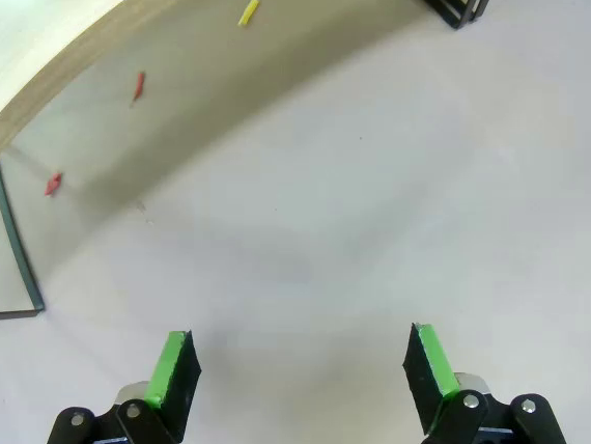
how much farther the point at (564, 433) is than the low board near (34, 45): 101mm
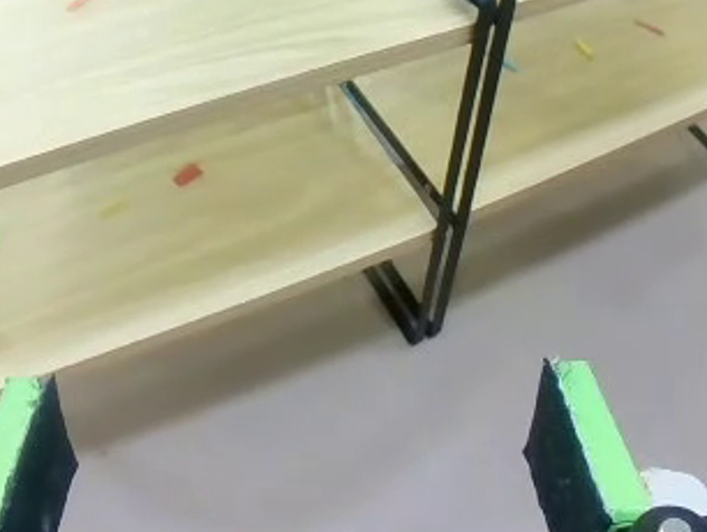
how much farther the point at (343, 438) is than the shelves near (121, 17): 239mm
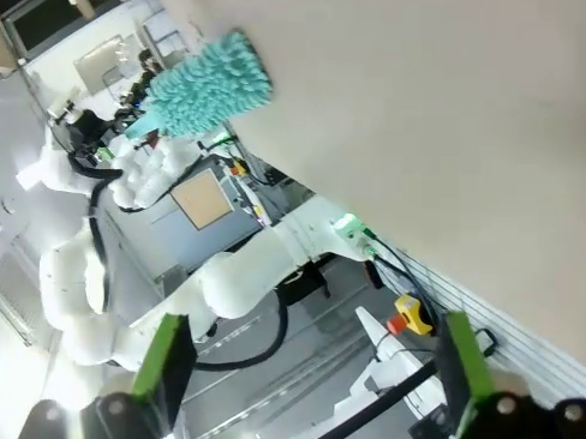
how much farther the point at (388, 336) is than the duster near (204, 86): 509mm
